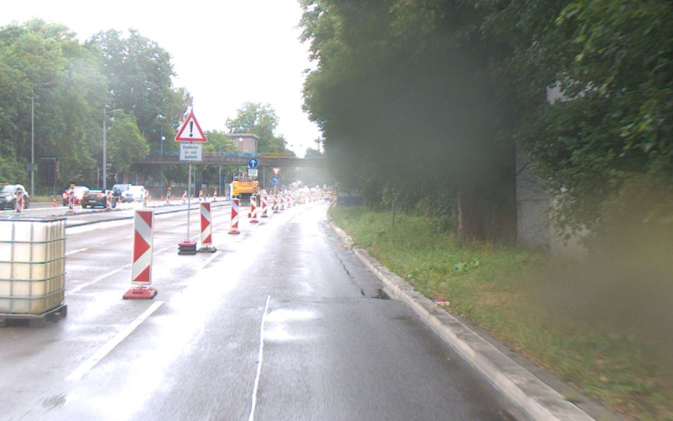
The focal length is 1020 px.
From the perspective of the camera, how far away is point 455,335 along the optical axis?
10747 millimetres

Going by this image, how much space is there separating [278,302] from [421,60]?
7.87 metres

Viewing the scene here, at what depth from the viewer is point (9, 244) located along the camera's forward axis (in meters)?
11.4

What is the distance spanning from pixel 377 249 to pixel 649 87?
566 inches

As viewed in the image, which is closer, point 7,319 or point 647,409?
point 647,409

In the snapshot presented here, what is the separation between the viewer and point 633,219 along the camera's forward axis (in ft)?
37.0

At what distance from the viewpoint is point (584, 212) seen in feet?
39.4

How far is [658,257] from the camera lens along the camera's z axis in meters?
11.1

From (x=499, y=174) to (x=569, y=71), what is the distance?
1292 cm

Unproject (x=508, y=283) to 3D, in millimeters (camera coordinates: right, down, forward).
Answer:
(2366, 961, 14070)

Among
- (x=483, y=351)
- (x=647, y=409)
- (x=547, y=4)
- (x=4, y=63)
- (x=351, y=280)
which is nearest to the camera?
(x=647, y=409)

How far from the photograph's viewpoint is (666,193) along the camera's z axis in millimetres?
10964

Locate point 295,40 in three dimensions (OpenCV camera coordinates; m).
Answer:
(-2.48, -9.86, 61.77)

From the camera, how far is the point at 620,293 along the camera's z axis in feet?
39.9

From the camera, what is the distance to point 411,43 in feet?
69.6

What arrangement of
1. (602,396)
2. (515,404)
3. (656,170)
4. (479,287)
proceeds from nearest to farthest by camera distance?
1. (602,396)
2. (515,404)
3. (656,170)
4. (479,287)

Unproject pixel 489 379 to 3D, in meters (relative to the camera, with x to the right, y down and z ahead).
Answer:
(1.30, 1.36, 8.70)

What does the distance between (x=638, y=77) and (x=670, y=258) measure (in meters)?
1.98

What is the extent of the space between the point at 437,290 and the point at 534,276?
141cm

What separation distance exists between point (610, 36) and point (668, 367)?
4.84 m

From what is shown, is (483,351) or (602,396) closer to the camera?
(602,396)

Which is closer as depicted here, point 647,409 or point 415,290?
point 647,409

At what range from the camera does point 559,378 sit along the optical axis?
804 cm
